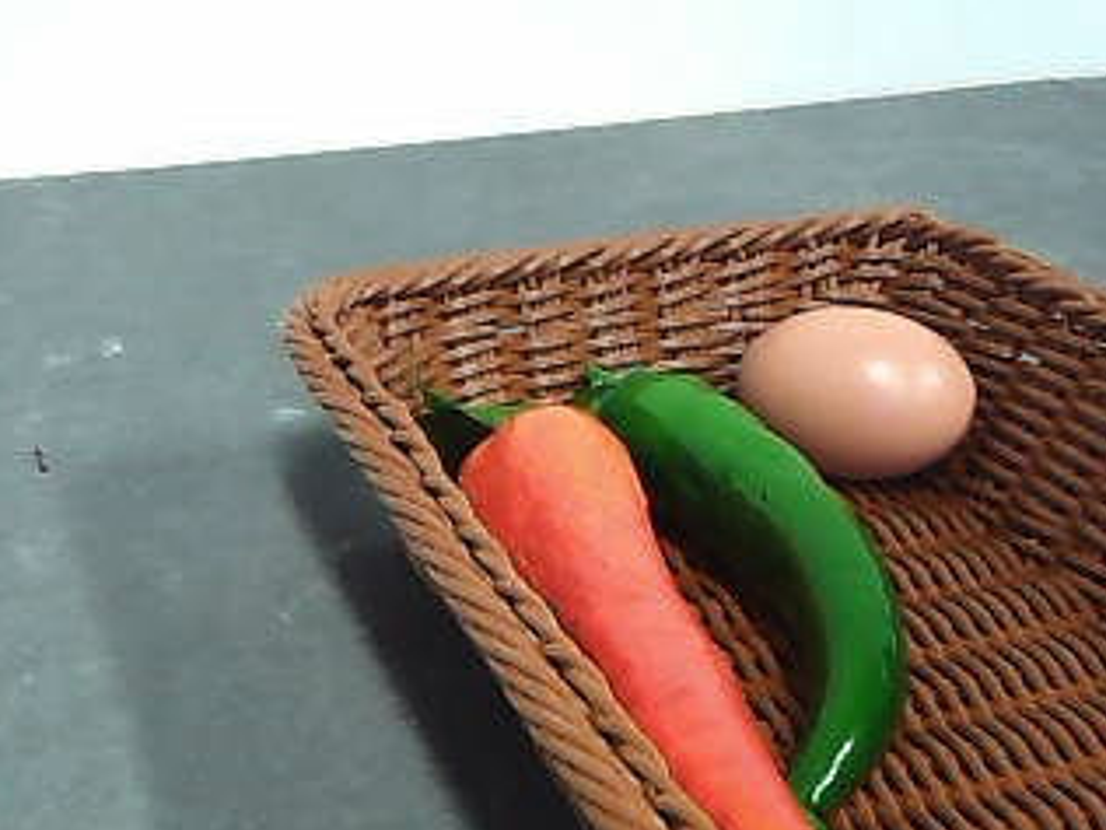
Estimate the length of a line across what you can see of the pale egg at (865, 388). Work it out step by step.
True size: about 5.3 cm
Opposite edges: (786, 320), (942, 455)
Apparent size = sqrt((942 - 786)^2 + (455 - 320)^2) = 206 px
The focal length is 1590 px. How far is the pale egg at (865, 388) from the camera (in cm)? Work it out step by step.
Depth = focal length * true size / apparent size = 1590 * 5.3 / 206 = 40.9 cm
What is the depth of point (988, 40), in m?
0.785
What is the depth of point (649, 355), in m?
0.447
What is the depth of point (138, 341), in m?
0.559
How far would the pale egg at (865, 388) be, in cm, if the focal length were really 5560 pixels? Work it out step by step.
Depth = focal length * true size / apparent size = 5560 * 5.3 / 206 = 143.0 cm
